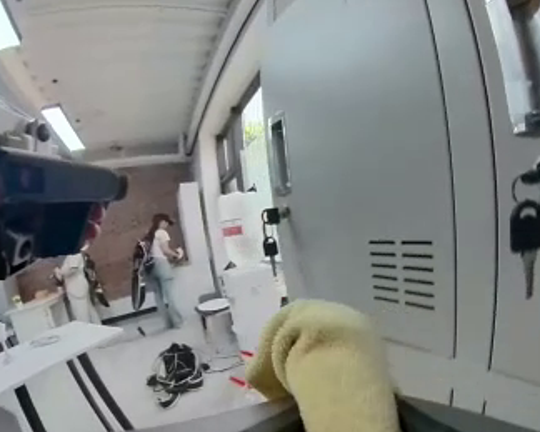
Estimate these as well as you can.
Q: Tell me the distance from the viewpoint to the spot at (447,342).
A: Depth: 140mm.
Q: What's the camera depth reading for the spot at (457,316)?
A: Estimated at 133mm.
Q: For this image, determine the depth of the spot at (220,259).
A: Maybe 4054mm.
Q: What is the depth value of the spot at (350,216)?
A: About 233mm.
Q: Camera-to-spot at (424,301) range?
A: Maybe 160mm.
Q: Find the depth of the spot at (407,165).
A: I'd estimate 173mm.
